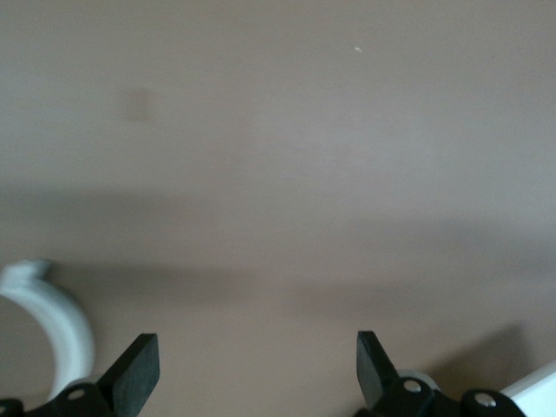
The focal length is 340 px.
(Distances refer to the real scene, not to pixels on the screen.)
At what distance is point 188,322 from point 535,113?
1.452ft

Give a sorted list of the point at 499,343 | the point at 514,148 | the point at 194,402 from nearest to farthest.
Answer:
the point at 194,402, the point at 514,148, the point at 499,343

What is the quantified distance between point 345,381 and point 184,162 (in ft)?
0.962

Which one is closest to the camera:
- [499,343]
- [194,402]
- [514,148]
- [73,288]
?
[73,288]

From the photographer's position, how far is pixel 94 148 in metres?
0.301

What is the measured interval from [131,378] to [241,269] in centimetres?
21.6

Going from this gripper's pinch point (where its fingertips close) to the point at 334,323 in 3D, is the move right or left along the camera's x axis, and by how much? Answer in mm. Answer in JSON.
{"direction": "right", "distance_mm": 68}

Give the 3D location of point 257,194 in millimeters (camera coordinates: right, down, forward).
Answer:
(-23, -18, 333)

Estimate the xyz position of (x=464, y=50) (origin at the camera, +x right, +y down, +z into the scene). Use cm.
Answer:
(19.4, -17.1, 35.3)

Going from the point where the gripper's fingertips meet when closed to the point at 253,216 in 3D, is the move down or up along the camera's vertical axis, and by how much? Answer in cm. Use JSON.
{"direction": "up", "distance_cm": 5.8}

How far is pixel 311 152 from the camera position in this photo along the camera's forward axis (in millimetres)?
337

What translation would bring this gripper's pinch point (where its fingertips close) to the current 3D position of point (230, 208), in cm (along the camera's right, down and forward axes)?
(-3.9, -6.6, 16.5)

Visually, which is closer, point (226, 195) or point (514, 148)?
point (226, 195)

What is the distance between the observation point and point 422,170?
1.186 ft

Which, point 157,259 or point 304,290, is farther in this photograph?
point 304,290

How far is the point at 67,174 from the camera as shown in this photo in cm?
29.9

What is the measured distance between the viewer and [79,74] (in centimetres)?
29.1

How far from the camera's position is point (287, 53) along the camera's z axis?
1.055 ft

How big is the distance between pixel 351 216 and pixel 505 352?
26.9 centimetres

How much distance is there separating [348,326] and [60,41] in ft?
1.270

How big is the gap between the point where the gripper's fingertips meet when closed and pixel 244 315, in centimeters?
18.8

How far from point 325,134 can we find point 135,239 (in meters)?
0.211

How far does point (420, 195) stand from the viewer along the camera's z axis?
365mm

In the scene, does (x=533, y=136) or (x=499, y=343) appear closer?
(x=533, y=136)

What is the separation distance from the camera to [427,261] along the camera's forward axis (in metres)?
0.376

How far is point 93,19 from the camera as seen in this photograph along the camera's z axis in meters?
0.289

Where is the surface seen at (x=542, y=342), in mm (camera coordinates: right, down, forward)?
(328, 163, 418)
